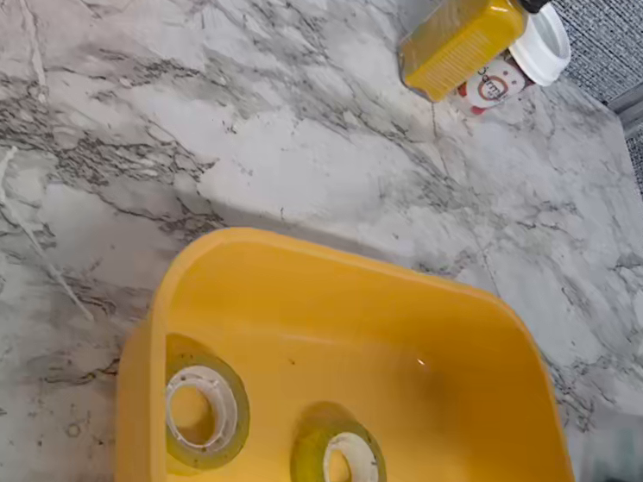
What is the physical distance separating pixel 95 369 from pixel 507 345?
0.222 m

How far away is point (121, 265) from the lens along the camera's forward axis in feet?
0.813

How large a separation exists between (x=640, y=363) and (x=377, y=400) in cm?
35.5

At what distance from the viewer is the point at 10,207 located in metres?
0.224

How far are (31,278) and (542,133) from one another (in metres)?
0.507

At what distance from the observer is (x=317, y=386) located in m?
0.293

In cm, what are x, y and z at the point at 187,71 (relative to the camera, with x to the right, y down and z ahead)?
(-7.4, -8.4, 31.9)

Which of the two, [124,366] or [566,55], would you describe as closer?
[124,366]

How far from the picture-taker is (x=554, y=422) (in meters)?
0.314

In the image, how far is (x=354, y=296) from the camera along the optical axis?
0.918ft

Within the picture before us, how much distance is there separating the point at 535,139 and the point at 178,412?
45.7 centimetres

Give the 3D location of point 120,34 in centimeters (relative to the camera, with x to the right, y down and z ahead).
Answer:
(-10.4, -9.7, 29.8)

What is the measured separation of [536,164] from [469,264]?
0.175 m

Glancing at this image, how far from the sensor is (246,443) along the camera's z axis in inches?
9.92

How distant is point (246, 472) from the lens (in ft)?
0.810

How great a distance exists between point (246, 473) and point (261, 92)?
0.207m

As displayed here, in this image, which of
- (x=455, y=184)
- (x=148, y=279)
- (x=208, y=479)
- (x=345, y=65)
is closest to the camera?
(x=208, y=479)

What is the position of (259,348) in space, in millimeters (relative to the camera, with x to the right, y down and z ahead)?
(-31, 50, 275)

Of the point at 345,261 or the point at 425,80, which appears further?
the point at 425,80

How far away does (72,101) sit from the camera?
0.865 feet

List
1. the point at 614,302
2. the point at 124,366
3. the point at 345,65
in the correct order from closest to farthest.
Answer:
the point at 124,366 < the point at 345,65 < the point at 614,302

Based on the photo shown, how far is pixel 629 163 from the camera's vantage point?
0.728 meters

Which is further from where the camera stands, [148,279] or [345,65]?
[345,65]
